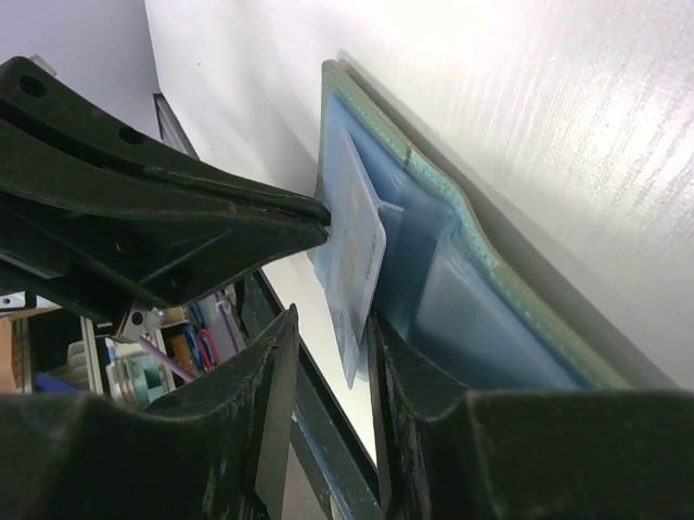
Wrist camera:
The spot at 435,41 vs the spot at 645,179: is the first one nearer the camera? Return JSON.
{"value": false}
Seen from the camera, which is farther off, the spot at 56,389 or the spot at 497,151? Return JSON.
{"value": "spot at 56,389"}
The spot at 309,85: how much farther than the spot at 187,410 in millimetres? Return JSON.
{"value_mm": 114}
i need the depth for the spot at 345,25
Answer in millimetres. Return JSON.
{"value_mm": 145}
